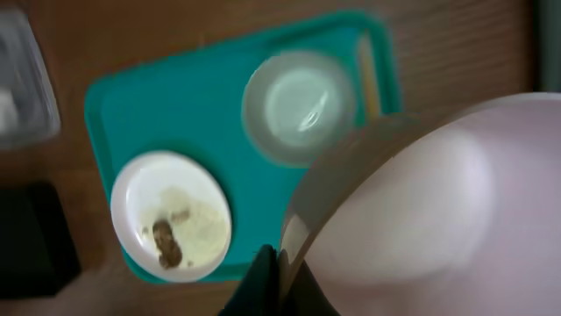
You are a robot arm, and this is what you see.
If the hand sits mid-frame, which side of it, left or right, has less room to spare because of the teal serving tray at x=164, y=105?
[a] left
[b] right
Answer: a
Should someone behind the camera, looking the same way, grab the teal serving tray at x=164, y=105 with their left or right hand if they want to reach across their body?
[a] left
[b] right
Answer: b
